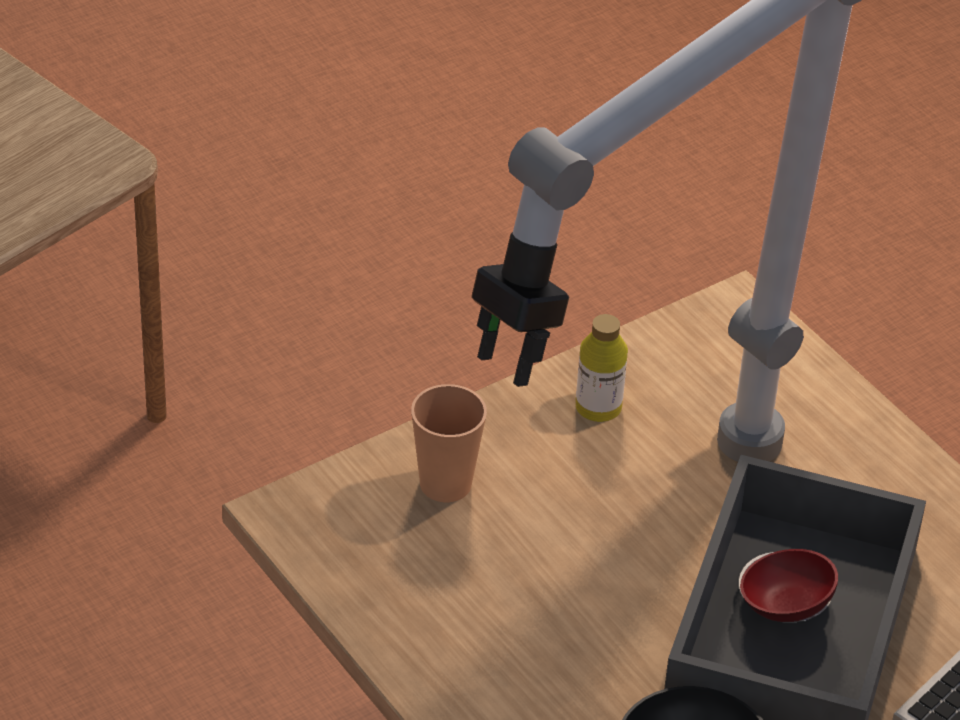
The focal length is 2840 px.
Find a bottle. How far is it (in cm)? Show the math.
Position in the image: (601, 371)
Endpoints: (578, 365), (625, 370)
Span in the image = √((625 − 578)² + (370 − 365)²) = 47 px
Physical span ≈ 5.1 cm
Depth = focal length × physical span / span in the image = 2840 × 5.1 / 47 = 308.2 cm
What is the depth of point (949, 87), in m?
4.631
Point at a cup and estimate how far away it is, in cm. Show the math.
Position in the image: (447, 439)
Endpoints: (449, 384), (449, 501)
Span in the image = 501 − 384 = 117 px
Physical span ≈ 12.6 cm
Depth = focal length × physical span / span in the image = 2840 × 12.6 / 117 = 305.8 cm
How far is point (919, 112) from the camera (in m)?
4.580
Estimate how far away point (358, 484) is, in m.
3.054
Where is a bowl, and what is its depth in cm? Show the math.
Position in the image: (789, 584)
Endpoints: (740, 585), (836, 585)
Span in the image = 836 − 740 = 96 px
Physical span ≈ 9.8 cm
Depth = focal length × physical span / span in the image = 2840 × 9.8 / 96 = 289.9 cm
